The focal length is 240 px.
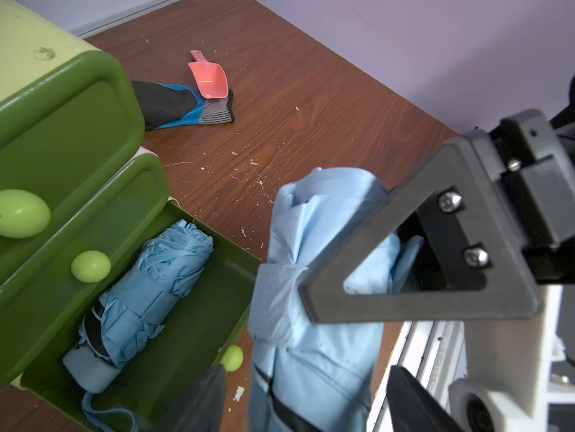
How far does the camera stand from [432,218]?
0.312 ft

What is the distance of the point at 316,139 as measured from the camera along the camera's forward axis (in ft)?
1.527

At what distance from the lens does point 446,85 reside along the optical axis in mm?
530

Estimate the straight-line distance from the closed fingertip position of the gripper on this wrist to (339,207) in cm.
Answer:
6.4

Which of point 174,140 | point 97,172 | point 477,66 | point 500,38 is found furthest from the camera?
point 477,66

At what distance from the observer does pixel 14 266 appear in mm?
147

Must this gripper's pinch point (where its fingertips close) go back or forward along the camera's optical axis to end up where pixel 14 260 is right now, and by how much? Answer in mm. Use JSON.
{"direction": "forward", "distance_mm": 54}

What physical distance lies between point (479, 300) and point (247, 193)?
33.4 cm

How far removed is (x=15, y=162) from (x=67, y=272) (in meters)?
0.089

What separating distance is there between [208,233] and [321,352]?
24.2 centimetres

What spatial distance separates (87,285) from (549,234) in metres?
0.291

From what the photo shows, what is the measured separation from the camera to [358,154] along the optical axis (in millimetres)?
467

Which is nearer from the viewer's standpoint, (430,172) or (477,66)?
(430,172)

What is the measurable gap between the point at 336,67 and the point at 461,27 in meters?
0.246

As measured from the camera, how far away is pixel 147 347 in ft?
0.873

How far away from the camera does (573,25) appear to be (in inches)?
15.15

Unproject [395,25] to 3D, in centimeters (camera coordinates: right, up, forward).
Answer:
(22.8, 37.0, 52.4)

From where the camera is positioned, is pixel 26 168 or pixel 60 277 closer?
pixel 26 168

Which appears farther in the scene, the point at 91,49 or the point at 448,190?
the point at 91,49

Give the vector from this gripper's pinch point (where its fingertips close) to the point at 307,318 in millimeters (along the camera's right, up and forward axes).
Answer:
(2, 20, 1)

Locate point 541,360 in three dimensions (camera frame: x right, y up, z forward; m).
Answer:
(0.102, -0.054, 0.087)

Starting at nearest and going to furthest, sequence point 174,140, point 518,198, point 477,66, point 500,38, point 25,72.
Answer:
point 518,198
point 25,72
point 174,140
point 500,38
point 477,66

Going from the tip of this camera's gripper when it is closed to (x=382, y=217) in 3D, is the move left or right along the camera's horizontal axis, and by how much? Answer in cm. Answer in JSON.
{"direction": "right", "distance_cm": 3.1}

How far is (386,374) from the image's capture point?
29.3 centimetres

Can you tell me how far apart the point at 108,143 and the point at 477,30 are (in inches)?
24.11

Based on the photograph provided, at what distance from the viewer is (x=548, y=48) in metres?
0.414

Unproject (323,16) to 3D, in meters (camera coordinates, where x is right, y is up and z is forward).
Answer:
(0.086, 0.432, 0.595)
